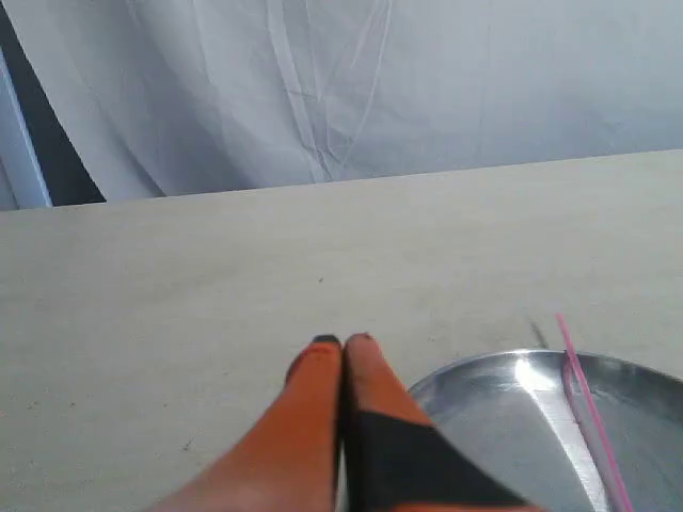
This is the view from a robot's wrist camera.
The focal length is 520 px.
> Lining up with the plate at x=501, y=411 — what's the left/right and up/down move for the gripper in m?
right by 0.103; down by 0.158
> The stick at x=602, y=431: left or right of the hand?
right
> How far does the stick at x=602, y=431 lie from the point of view of this shot in m? Just the number.
0.328
> Vertical misalignment, gripper frame, to the stick at x=602, y=431: how much and which way in m?
down by 0.158
